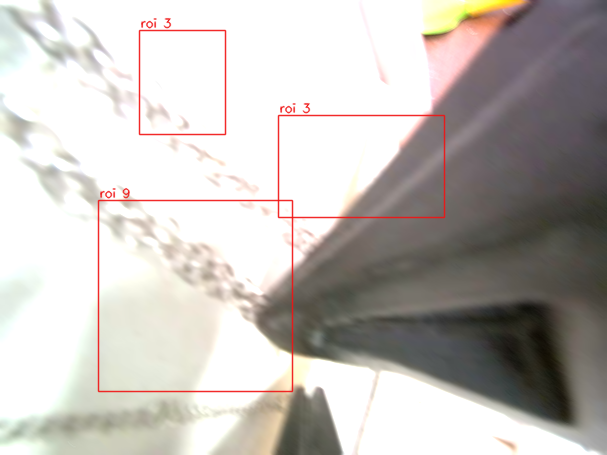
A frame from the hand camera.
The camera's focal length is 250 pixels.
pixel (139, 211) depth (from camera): 5.5 centimetres
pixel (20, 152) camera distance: 4.1 centimetres
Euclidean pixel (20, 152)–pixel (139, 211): 1.9 centimetres
